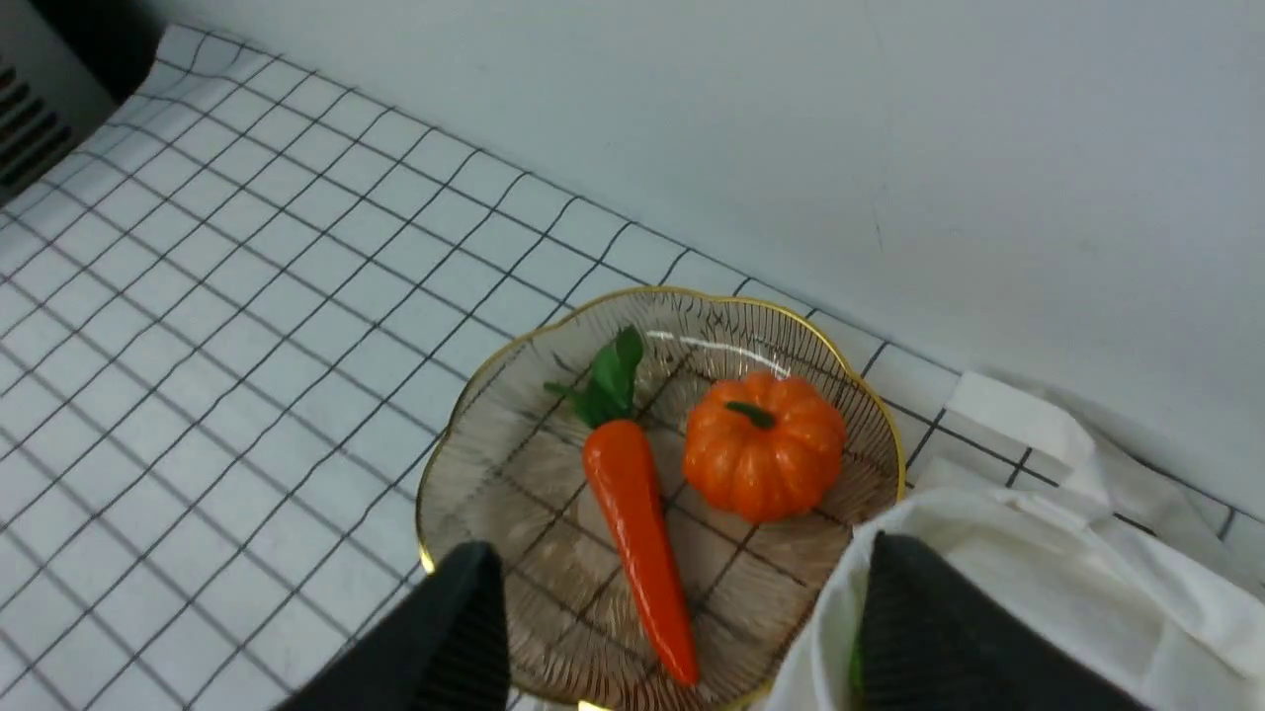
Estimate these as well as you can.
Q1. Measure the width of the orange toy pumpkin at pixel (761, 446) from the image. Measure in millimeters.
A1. Around 79 millimeters

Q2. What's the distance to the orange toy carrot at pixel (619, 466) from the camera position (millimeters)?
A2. Around 473 millimeters

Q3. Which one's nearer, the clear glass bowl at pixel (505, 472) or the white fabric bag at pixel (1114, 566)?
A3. The white fabric bag

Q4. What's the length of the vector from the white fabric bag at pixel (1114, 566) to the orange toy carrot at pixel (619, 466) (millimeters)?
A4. Around 233 millimeters

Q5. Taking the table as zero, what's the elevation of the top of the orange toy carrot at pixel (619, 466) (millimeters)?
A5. Around 41 millimeters

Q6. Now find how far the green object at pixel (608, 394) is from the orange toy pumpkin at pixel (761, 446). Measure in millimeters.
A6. Around 101 millimeters

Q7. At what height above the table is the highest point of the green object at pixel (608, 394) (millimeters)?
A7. Around 40 millimeters

